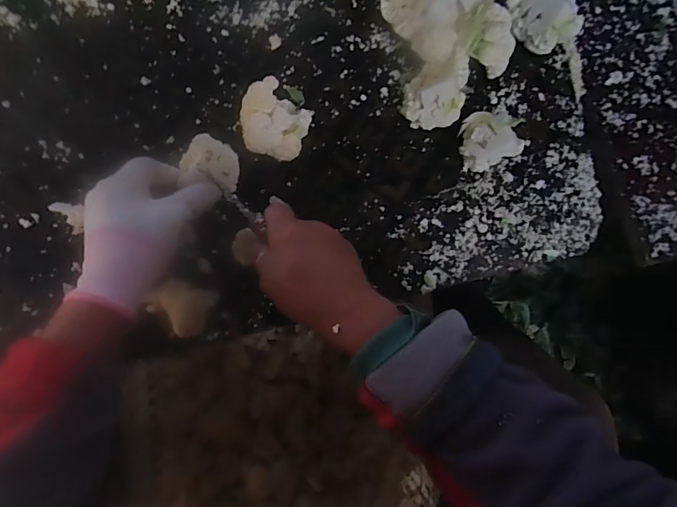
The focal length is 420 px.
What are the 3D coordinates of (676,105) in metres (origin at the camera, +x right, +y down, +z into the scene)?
(0.374, -0.164, 0.471)

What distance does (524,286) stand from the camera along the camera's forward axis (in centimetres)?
79.5

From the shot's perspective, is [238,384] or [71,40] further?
[238,384]

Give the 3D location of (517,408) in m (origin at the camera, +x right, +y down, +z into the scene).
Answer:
(0.110, 0.095, 0.265)

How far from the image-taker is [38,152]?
39.2 cm

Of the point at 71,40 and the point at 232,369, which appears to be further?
the point at 232,369

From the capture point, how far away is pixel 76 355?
27.9cm

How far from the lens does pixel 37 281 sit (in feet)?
1.257

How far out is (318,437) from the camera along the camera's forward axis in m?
0.557

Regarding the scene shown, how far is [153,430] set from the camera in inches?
19.75

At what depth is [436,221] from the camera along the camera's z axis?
43.0 centimetres

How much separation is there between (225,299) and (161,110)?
0.635ft

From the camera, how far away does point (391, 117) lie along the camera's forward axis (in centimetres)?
42.9

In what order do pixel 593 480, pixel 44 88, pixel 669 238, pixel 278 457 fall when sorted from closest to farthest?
1. pixel 593 480
2. pixel 44 88
3. pixel 669 238
4. pixel 278 457

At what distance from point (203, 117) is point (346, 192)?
6.20 inches

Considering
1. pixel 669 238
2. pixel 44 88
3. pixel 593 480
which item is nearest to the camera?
pixel 593 480

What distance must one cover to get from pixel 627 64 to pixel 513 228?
0.743 ft

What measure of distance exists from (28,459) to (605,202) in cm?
54.2

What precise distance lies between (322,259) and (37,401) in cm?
20.3

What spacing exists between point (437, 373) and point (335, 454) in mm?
345

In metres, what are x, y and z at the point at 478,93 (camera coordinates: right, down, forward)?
(0.146, -0.166, 0.440)

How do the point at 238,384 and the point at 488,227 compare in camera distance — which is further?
the point at 238,384

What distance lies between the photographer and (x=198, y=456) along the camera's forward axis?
21.28 inches
